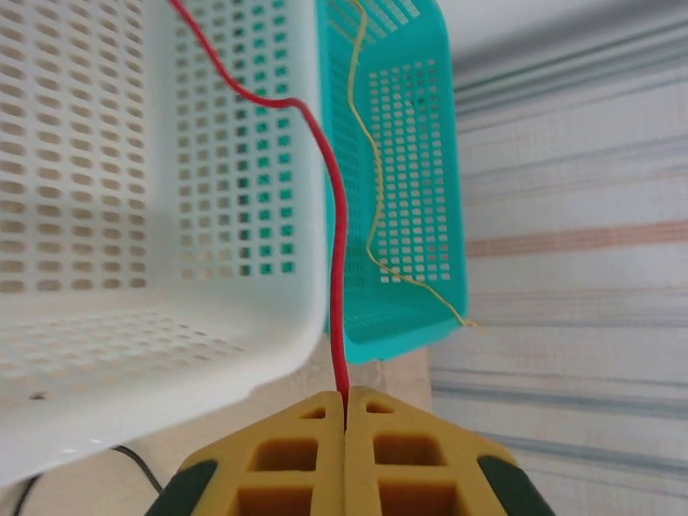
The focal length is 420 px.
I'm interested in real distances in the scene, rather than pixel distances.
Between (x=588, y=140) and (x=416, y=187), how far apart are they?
301mm

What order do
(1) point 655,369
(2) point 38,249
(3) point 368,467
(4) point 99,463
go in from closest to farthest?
(3) point 368,467, (2) point 38,249, (4) point 99,463, (1) point 655,369

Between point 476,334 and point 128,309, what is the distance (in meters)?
0.55

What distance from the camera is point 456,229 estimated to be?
0.46 meters

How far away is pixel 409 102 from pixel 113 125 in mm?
341

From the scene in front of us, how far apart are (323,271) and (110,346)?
0.11 metres

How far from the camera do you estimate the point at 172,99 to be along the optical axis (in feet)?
0.88

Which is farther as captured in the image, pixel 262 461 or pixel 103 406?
pixel 103 406

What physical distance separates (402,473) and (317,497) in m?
0.01

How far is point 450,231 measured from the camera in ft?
1.50

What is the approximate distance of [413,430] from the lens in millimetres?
72

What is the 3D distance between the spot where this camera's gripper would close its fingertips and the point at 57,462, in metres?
0.09

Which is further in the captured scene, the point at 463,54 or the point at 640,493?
the point at 463,54

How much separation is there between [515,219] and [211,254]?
52.1 centimetres

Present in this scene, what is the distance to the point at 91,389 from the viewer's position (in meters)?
0.14

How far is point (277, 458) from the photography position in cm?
7.3

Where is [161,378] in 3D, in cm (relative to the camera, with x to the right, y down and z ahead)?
(-6.5, 4.5, 15.3)

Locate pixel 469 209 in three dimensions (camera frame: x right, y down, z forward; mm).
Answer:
(209, -75, 677)

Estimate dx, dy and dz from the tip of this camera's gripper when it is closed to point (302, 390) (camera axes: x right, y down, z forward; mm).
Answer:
(-34, 88, 284)

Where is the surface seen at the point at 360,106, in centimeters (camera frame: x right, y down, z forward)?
(2.5, -17.7, 50.0)

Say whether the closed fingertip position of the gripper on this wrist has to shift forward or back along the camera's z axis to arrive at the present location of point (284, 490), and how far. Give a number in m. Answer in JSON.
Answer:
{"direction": "back", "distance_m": 0.035}

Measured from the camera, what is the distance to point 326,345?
41.2 cm

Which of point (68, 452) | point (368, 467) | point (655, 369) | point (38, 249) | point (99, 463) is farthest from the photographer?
point (655, 369)

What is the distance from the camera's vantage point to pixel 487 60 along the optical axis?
2.163 feet

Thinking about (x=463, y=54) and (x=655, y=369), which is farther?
(x=463, y=54)

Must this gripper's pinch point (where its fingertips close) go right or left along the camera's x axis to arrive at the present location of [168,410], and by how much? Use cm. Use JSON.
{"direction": "left", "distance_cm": 6.3}

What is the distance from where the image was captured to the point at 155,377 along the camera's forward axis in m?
0.15
